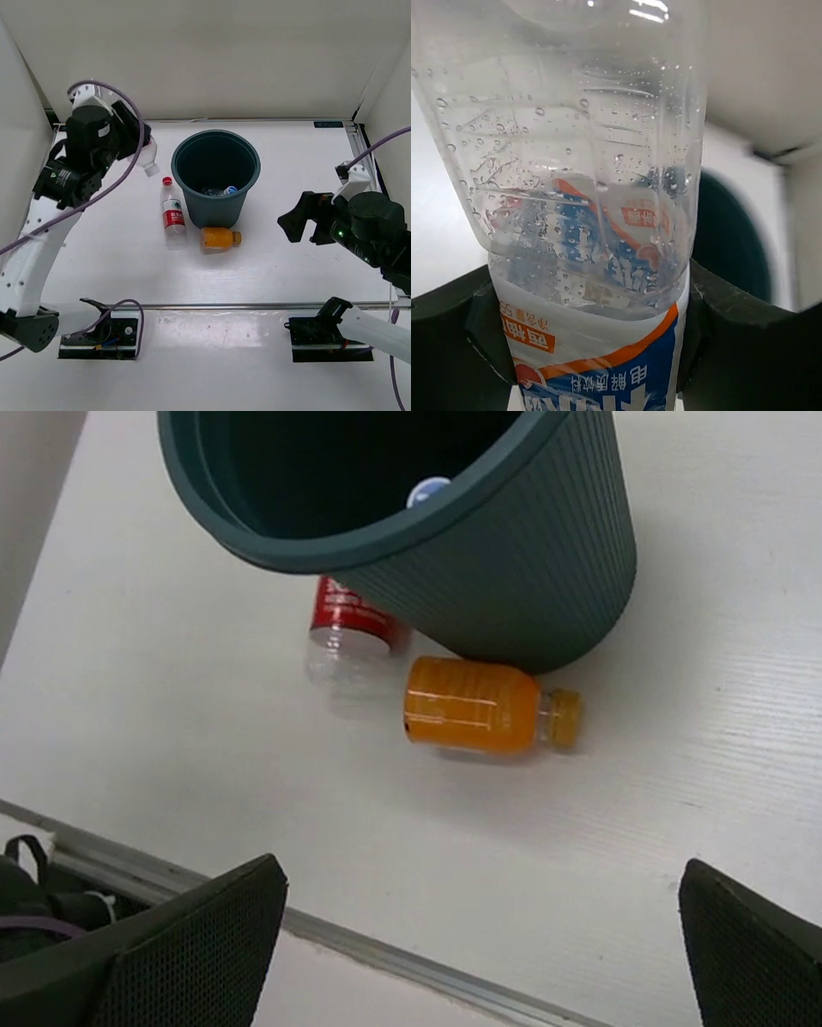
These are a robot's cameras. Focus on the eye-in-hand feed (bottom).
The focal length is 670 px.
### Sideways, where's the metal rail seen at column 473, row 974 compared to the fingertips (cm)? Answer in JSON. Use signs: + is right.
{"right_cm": -1.9}

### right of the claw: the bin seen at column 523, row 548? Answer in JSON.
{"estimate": true}

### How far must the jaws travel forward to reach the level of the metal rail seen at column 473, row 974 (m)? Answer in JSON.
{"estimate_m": 0.121}

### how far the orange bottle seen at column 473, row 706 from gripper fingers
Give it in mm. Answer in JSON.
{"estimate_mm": 301}

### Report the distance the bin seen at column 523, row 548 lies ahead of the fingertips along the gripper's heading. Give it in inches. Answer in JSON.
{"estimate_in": 8.3}

